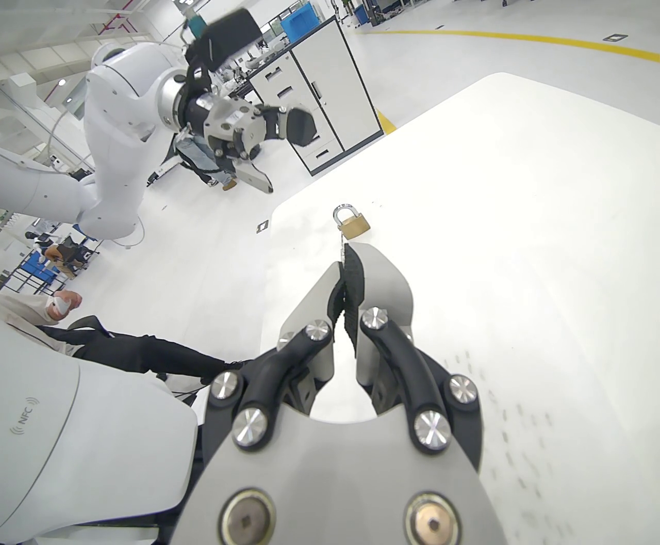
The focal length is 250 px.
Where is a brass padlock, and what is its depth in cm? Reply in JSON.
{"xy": [353, 226], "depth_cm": 39.8}
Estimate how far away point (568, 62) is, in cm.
155.7
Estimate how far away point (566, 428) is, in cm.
16.0
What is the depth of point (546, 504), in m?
0.141
